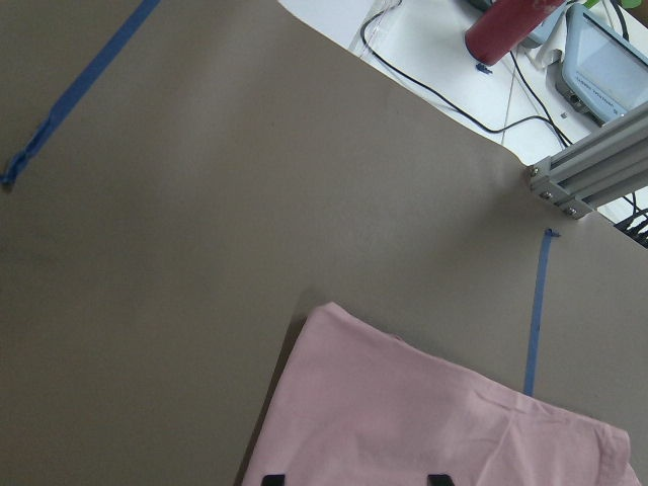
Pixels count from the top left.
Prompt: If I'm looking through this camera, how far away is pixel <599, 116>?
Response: approx. 73.2 cm

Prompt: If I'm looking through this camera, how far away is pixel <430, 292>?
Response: approx. 37.4 cm

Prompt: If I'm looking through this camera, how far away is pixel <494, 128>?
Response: approx. 64.6 cm

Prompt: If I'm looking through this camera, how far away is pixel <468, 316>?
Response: approx. 38.2 cm

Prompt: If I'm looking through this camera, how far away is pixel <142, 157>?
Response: approx. 31.0 cm

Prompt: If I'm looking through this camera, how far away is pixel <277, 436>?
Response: approx. 28.6 cm

